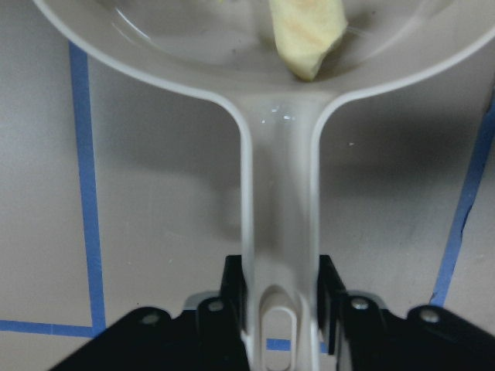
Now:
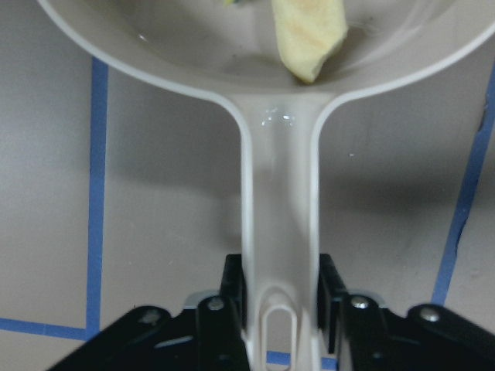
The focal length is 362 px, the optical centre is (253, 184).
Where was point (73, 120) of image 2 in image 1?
[57, 121]
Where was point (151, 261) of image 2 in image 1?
[150, 259]
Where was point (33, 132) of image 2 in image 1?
[17, 136]
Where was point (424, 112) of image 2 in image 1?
[428, 94]
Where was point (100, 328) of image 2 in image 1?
[106, 325]
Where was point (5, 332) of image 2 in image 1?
[12, 333]
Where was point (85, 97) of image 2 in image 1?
[67, 96]
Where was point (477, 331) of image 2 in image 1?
on the gripper
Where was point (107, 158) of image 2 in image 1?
[97, 158]
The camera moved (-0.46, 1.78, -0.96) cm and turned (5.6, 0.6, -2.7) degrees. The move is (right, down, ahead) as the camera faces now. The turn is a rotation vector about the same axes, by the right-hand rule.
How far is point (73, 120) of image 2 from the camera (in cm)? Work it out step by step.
Same point in image 1: (57, 121)
Lens distortion: small
Without the rotation = (57, 121) rotated by (-5.6, -0.6, 2.7) degrees = (57, 148)
Parallax in y = 148 − 120 = 28 px
Pixels from centre = 148 − 184 = -36 px
Depth = (focal length × move down − pixels from centre × move ahead) ÷ parallax = (362 × 1.78 − (-36) × (-0.96)) ÷ 28 = (644.36 − 34.56) ÷ 28 = 609.8 ÷ 28 = 21.8 cm
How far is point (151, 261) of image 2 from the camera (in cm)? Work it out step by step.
Same point in image 1: (150, 259)
Lens distortion: small
Without the rotation = (150, 259) rotated by (-5.6, -0.6, 2.7) degrees = (139, 292)
Parallax in y = 292 − 261 = 31 px
Pixels from centre = 292 − 184 = 108 px
Depth = (focal length × move down − pixels from centre × move ahead) ÷ parallax = (362 × 1.78 − 108 × (-0.96)) ÷ 31 = (644.36 − (-103.68)) ÷ 31 = 748.04 ÷ 31 = 24.1 cm
